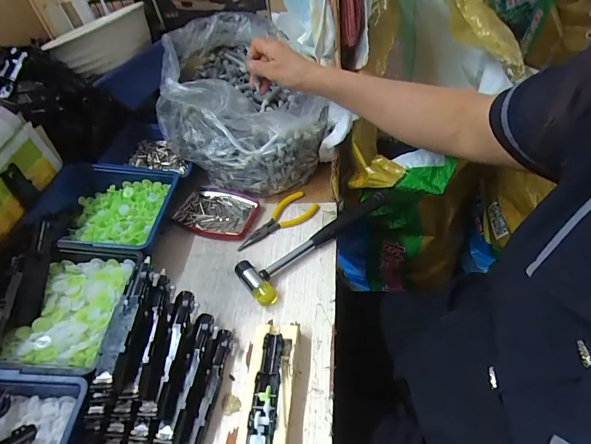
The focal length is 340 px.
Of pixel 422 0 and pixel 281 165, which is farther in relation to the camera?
pixel 422 0

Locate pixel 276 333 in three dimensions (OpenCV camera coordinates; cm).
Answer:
(-2.0, 11.8, 36.7)

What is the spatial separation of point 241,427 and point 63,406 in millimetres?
164

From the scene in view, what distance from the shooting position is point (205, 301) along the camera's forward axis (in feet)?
1.373

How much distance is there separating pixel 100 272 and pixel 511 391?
416 mm

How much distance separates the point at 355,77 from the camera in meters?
0.437

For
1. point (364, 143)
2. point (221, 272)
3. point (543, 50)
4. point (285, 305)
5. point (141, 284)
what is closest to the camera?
point (141, 284)

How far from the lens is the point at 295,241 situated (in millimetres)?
477

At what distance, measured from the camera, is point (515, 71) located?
1.555ft

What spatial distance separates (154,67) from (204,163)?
0.211m

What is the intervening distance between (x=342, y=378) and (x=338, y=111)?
0.370 metres

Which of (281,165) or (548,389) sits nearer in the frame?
(548,389)

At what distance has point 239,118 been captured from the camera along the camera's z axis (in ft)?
1.566

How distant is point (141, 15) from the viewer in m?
0.538

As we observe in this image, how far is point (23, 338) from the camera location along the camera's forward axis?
0.361m

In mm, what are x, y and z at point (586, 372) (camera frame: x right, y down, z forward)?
(161, 83, 191)

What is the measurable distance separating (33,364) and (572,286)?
45.5 centimetres

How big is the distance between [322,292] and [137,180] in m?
0.320

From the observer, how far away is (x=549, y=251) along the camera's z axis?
0.739 ft

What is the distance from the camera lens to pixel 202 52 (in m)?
0.601

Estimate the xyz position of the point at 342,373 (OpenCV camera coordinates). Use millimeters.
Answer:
(63, 201, 458)

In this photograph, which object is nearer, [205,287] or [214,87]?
[205,287]

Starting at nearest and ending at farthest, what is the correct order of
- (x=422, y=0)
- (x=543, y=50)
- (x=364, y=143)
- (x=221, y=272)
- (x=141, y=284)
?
(x=141, y=284) → (x=221, y=272) → (x=364, y=143) → (x=422, y=0) → (x=543, y=50)
